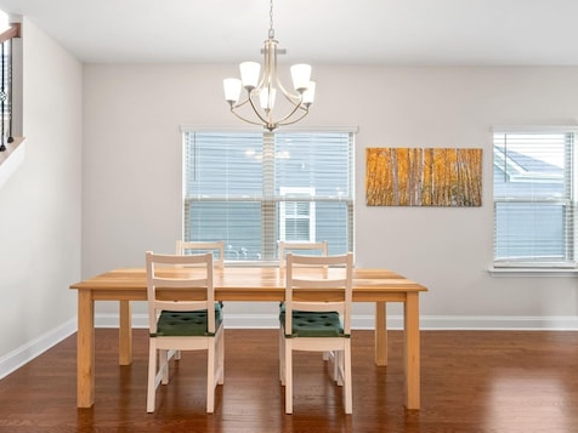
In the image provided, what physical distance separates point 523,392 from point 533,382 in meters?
0.24

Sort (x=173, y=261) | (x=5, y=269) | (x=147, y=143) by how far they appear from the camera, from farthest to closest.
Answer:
(x=147, y=143) → (x=5, y=269) → (x=173, y=261)

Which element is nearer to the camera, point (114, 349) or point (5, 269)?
point (5, 269)

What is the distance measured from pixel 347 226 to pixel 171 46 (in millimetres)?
2473

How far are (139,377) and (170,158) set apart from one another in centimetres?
227

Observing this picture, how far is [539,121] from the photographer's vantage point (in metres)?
4.81

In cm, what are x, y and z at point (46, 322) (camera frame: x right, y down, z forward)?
(-213, 93, 396)

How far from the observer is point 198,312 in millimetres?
3188

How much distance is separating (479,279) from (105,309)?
12.7 feet

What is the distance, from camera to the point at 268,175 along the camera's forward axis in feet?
15.7

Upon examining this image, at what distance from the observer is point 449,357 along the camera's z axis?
386 cm

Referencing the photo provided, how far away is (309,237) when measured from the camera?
15.8 ft

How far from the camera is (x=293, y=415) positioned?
8.88ft

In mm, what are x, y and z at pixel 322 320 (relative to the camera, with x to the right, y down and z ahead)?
(217, 688, 3047)

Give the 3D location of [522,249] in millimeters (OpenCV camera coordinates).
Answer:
(2429, 339, 4883)

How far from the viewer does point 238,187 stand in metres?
4.77

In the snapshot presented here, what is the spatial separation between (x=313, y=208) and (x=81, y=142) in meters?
2.50

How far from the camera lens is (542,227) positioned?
4.89 meters

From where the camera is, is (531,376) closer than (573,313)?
Yes

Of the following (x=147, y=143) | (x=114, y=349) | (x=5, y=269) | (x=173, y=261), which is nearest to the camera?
(x=173, y=261)

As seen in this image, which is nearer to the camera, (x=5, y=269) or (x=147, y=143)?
(x=5, y=269)

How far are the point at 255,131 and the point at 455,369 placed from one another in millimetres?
2861

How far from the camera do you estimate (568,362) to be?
3.79 meters
